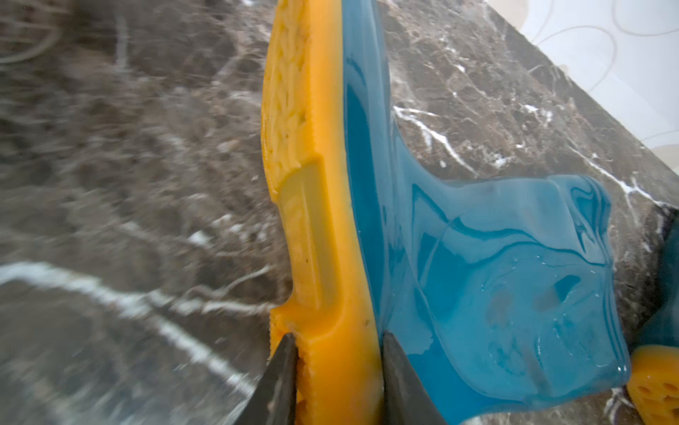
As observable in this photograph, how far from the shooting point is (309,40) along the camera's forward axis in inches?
3.18

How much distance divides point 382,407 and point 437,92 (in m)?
0.227

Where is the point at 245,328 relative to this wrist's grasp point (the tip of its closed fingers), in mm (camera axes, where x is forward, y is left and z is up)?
(34, 50, -9)

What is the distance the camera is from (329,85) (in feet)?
0.264

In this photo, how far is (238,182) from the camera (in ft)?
0.472

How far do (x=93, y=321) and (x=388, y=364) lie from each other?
13.4 centimetres

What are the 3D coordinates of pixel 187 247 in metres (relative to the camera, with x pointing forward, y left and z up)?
(0.129, 0.081, -0.018)

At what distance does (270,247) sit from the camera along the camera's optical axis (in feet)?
0.466

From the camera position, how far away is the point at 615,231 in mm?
262

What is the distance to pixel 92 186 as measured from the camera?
0.397 ft

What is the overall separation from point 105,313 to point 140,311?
1.4 cm

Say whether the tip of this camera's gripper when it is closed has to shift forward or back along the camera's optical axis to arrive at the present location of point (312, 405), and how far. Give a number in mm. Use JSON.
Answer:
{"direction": "back", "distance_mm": 27}

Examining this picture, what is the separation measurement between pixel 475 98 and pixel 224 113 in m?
0.227

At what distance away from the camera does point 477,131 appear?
22.3 centimetres

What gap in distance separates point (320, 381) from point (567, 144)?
13.83 inches

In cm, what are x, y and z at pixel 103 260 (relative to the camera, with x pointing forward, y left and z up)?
(11.6, 11.4, -2.2)

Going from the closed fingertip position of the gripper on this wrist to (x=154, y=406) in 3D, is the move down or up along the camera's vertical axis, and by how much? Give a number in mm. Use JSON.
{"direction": "down", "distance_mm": 35}

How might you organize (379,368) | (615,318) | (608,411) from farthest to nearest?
(615,318) > (608,411) > (379,368)

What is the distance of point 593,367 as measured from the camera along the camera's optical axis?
0.679 ft

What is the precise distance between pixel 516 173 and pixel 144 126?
298mm

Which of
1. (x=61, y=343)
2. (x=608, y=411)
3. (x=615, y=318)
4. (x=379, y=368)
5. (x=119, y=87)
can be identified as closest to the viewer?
(x=379, y=368)

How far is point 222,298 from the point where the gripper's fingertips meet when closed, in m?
0.071

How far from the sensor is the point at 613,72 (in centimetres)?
31.4

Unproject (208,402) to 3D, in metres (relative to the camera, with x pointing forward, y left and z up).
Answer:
(0.118, 0.064, -0.088)

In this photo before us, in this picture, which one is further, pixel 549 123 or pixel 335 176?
pixel 549 123

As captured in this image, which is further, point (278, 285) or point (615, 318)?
point (615, 318)

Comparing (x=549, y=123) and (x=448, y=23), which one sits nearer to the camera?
(x=448, y=23)
